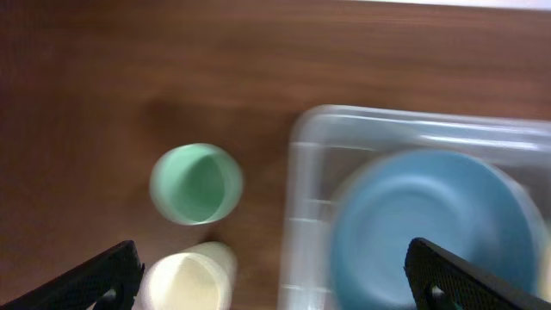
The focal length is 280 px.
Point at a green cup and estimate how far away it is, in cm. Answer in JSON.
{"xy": [195, 185], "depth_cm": 34.8}
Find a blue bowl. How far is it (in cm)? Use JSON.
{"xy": [431, 195], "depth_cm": 30.2}
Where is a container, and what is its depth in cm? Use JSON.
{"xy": [337, 154], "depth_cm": 33.7}
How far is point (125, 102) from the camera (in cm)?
37.0
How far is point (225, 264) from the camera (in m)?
0.304
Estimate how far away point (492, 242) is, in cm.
28.5
